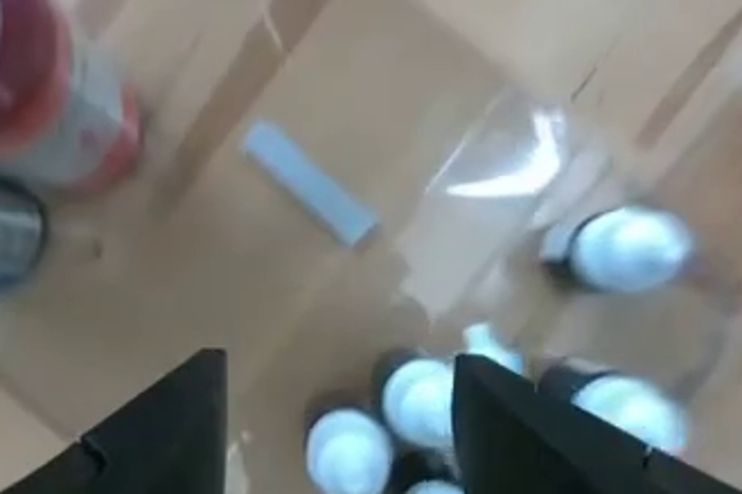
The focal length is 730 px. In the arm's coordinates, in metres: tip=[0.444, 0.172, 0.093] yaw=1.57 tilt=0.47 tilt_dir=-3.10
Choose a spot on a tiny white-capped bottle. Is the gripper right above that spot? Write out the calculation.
Tiny white-capped bottle: pixel (621, 253)
Where the gripper would land: (335, 373)
Gap right in the picture ≈ 0.056 m
Gap up in the picture ≈ 0.025 m
Picture right, in the arm's axes = (cos(yaw), sin(yaw)) = (cos(1.57), sin(1.57)) = (0.001, 1.000)
Picture up, in the arm's axes = (-sin(yaw), cos(yaw)) = (-1.000, 0.001)
Move = gap right * picture right + gap up * picture up = 0.056 * (0.001, 1.000) + 0.025 * (-1.000, 0.001) = (-0.025, 0.056) m
Goal = tip + move = (0.444, 0.172) + (-0.025, 0.056) = (0.419, 0.228) m
Distance to move = sqrt((-0.025)^2 + 0.056^2) = 0.061 m
Lined up (within 0.02 m)? 0.061 >= 0.02, so no
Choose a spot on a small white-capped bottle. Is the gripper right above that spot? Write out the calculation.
Small white-capped bottle: pixel (625, 400)
Where the gripper would land: (335, 373)
Gap right in the picture ≈ 0.057 m
Gap up in the picture ≈ -0.004 m
Picture right, in the arm's axes = (cos(yaw), sin(yaw)) = (cos(1.57), sin(1.57)) = (0.001, 1.000)
Picture up, in the arm's axes = (-sin(yaw), cos(yaw)) = (-1.000, 0.001)
Move = gap right * picture right + gap up * picture up = 0.057 * (0.001, 1.000) + (-0.004) * (-1.000, 0.001) = (0.004, 0.057) m
Goal = tip + move = (0.444, 0.172) + (0.004, 0.057) = (0.448, 0.229) m
Distance to move = sqrt(0.004^2 + 0.057^2) = 0.057 m
Lined up (within 0.02 m)? 0.057 >= 0.02, so no
